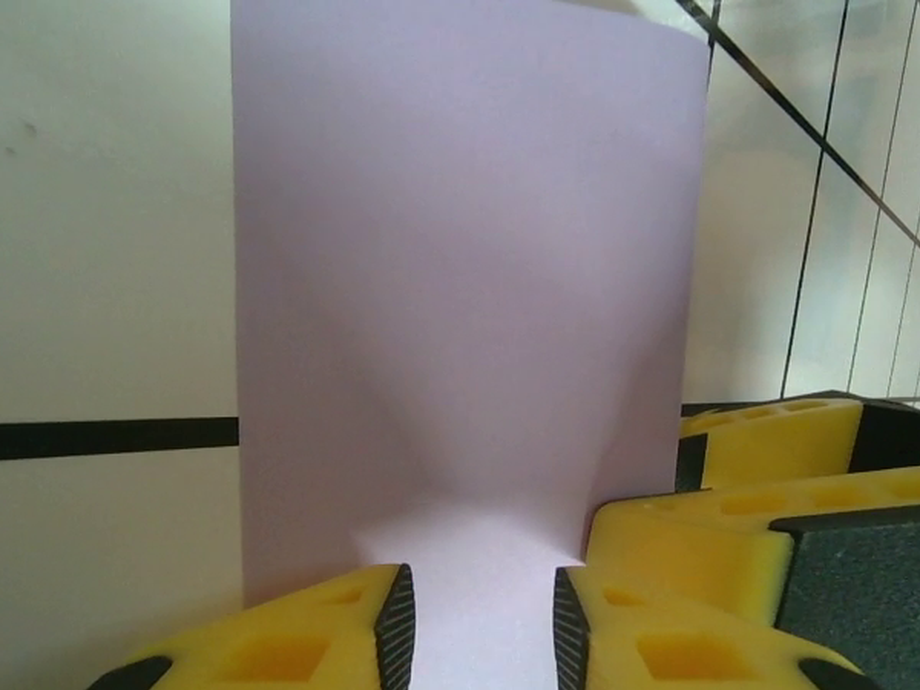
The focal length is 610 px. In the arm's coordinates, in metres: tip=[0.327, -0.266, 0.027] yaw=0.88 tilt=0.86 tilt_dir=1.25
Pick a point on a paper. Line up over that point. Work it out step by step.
Paper: pixel (465, 305)
Where the gripper would land: (407, 553)
Gap right in the picture ≈ 0.013 m
Gap up in the picture ≈ 0.043 m
Picture right, in the arm's axes = (cos(yaw), sin(yaw)) = (cos(0.88), sin(0.88)) = (0.637, 0.771)
Picture up, in the arm's axes = (-sin(yaw), cos(yaw)) = (-0.771, 0.637)
Move = gap right * picture right + gap up * picture up = 0.013 * (0.637, 0.771) + 0.043 * (-0.771, 0.637) = (-0.025, 0.037) m
Target = tip + move = (0.327, -0.266) + (-0.025, 0.037) = (0.302, -0.229) m
Length of the move = sqrt((-0.025)^2 + 0.037^2) = 0.045 m
Lined up already (within 0.02 m)? 0.045 >= 0.02, so no
